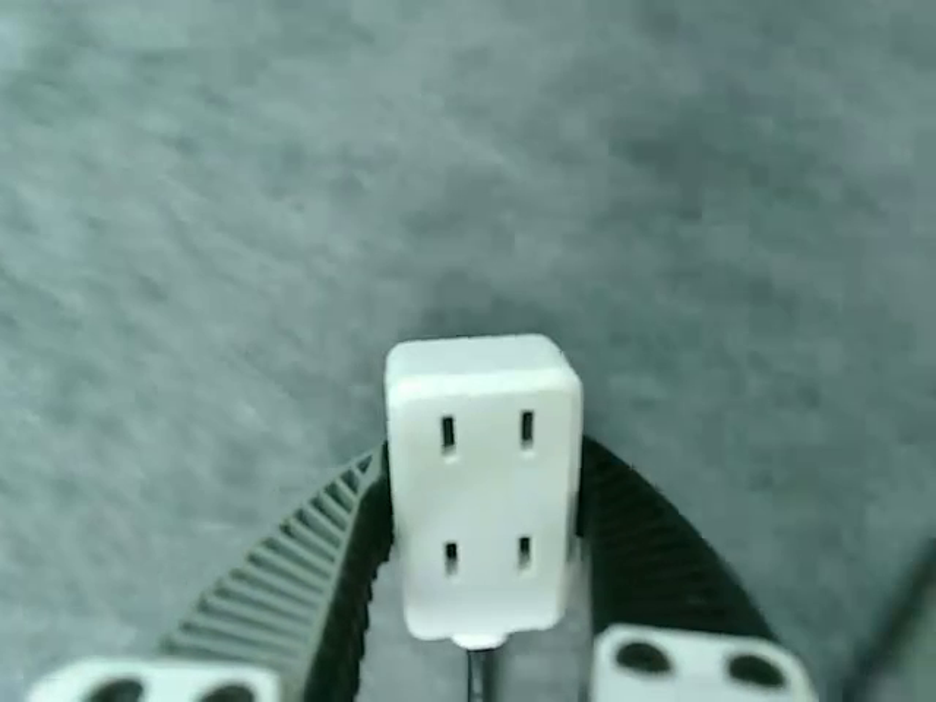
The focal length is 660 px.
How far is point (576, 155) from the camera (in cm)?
13.4
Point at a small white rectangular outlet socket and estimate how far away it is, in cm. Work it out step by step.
Location: (486, 408)
Edge pixels: (392, 496), (577, 488)
Apparent size = √((577 − 392)² + (496 − 488)²) = 185 px
Real size ≈ 3.1 cm
Distance from the camera = focal length × real size / apparent size = 660 × 3.1 / 185 = 11.1 cm
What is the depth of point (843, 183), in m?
0.137
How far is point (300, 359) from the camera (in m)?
0.143
